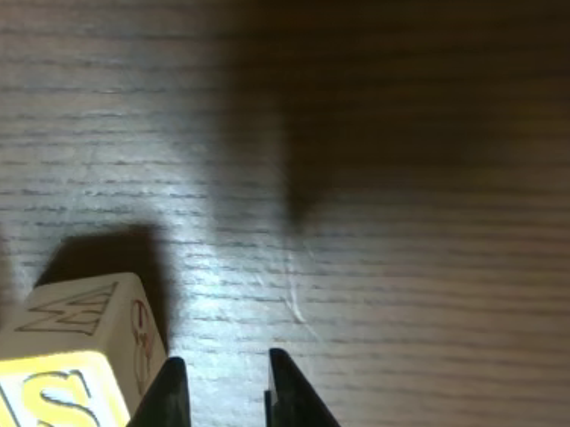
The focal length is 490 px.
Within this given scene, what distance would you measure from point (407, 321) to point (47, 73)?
101 mm

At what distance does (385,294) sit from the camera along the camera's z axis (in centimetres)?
12.2

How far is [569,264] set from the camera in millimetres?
121

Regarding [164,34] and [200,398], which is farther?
[200,398]

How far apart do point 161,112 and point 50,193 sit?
33 mm

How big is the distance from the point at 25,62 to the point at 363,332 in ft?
0.33

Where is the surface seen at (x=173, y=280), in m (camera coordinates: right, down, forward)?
(-0.028, 0.017, 0.119)

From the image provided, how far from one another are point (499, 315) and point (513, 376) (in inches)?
0.77

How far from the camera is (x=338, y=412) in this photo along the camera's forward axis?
13.7cm

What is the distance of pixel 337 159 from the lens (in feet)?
0.35

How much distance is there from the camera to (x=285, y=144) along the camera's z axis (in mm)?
106

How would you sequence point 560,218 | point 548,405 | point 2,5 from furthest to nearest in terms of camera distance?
point 548,405 → point 560,218 → point 2,5

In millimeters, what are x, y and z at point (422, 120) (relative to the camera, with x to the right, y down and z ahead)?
(28, -19, 106)

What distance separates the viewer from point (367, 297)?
122 millimetres

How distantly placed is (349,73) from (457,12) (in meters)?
0.02

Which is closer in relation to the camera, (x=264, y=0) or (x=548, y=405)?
(x=264, y=0)

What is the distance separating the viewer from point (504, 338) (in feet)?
0.42

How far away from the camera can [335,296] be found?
0.399 ft

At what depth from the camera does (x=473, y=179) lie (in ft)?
0.37

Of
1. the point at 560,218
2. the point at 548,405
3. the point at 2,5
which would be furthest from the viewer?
the point at 548,405

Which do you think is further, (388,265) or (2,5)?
(388,265)

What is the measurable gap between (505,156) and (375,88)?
0.103 feet

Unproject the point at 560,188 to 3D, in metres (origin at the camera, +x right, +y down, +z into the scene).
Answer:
(0.058, -0.005, 0.113)
